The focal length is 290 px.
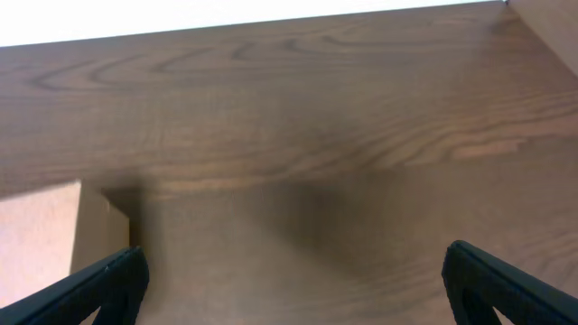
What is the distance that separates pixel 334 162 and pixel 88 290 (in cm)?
34.6

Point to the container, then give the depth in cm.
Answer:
(45,244), 23.7 cm

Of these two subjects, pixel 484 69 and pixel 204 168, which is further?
pixel 484 69

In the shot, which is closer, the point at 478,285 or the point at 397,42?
the point at 478,285

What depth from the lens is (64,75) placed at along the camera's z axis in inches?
19.28

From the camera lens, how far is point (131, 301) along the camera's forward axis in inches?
3.42

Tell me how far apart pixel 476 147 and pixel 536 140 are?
0.091 meters

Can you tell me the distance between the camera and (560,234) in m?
0.340

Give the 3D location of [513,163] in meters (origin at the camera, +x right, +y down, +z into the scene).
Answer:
(0.306, 0.004, 0.391)

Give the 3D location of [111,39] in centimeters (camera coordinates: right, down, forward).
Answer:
(-32.4, -22.6, 53.8)

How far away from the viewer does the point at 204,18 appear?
1.761 ft

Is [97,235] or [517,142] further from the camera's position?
[517,142]

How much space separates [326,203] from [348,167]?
0.200 ft

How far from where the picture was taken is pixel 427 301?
305 millimetres

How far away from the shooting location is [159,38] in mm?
538

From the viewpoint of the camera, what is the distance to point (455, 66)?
1.623 feet

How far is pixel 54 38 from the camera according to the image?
0.522m

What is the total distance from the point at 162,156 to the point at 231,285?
201mm
